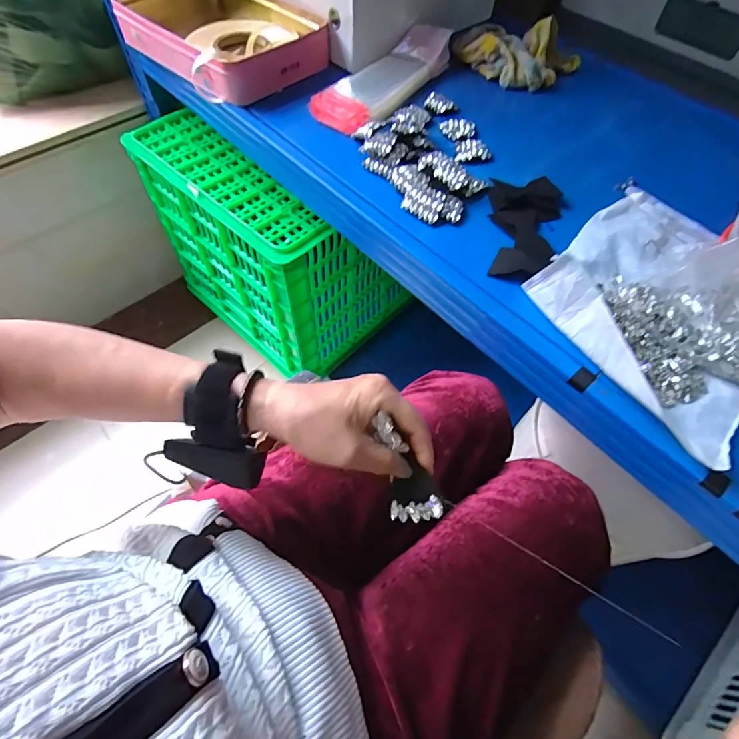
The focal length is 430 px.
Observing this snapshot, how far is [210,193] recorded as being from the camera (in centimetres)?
71.0

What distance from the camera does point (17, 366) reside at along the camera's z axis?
26.0cm

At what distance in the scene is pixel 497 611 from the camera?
0.358m

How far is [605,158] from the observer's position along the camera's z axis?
601 mm

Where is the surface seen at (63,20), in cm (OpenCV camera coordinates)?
(-51.6, -58.8, 71.8)

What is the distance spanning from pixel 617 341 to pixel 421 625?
0.976ft

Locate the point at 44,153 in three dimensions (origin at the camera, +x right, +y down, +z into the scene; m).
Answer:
(-0.625, -0.416, 0.820)

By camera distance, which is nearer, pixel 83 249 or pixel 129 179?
pixel 129 179

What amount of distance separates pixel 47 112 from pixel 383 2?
66.0cm

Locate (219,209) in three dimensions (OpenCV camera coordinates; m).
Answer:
(-0.241, -0.257, 0.685)

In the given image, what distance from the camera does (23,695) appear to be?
0.151 meters

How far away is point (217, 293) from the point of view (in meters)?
0.997

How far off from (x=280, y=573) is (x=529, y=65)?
31.12 inches

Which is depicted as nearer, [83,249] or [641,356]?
[641,356]

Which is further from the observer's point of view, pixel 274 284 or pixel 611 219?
pixel 274 284

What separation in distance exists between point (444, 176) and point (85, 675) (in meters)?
0.533

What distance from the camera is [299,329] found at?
0.816 metres

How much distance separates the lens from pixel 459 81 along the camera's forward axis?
68.9 centimetres

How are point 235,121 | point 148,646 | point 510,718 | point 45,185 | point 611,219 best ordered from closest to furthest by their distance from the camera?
point 148,646
point 510,718
point 611,219
point 235,121
point 45,185

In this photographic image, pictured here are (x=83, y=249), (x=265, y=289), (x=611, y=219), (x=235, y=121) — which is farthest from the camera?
(x=83, y=249)

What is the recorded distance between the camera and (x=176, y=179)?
71.4cm

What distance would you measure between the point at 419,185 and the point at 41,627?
20.22 inches

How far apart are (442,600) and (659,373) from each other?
0.954 feet
